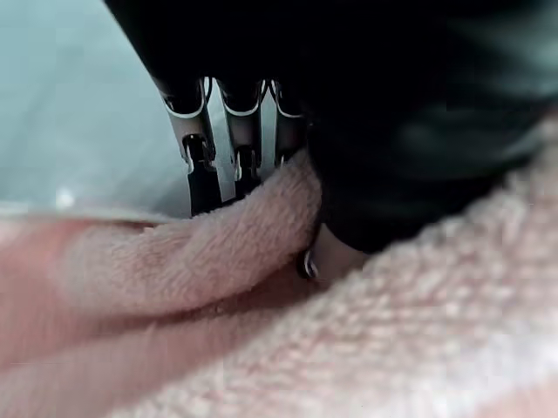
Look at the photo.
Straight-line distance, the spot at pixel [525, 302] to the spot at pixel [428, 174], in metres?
0.039 metres
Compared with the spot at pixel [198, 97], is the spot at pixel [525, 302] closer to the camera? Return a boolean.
True
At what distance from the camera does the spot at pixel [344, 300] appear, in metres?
0.082 metres
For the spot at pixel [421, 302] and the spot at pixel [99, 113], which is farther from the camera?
The spot at pixel [99, 113]
